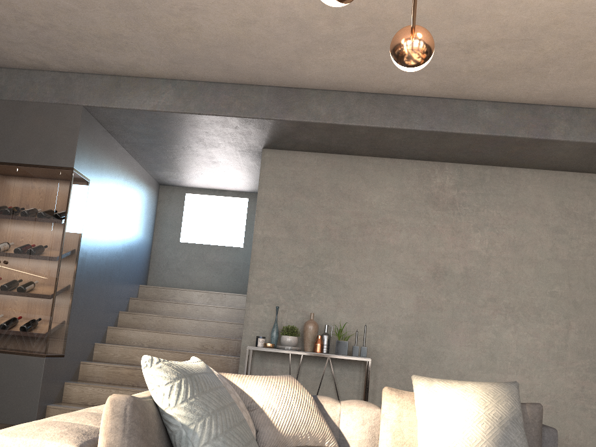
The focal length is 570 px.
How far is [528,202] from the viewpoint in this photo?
5502 mm

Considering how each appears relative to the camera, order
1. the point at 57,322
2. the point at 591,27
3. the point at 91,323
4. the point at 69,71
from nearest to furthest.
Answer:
the point at 591,27, the point at 57,322, the point at 69,71, the point at 91,323

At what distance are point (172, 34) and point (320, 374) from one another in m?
3.13

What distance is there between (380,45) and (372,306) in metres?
2.32

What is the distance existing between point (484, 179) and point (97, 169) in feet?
12.1

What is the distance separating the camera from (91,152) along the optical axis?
5.34 meters

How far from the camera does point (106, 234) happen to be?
5.77 metres

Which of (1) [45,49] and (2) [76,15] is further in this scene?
(1) [45,49]

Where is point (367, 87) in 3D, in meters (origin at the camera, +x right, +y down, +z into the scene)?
(0.58, -1.13, 4.94)

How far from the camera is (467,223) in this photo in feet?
18.0

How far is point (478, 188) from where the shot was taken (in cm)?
555

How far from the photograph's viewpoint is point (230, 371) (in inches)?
217

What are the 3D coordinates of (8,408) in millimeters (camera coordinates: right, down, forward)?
(-2370, 1511, 4554)

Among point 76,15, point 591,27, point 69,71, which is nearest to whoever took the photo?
point 591,27

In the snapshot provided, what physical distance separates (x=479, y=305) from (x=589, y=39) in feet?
7.87

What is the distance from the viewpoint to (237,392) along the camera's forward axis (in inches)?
102

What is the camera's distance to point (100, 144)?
554cm

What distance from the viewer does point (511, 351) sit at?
5202mm

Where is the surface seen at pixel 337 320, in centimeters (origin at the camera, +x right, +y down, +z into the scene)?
(37, 91, 533)

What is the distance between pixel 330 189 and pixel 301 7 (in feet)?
6.68

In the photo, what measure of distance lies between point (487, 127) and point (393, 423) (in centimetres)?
301
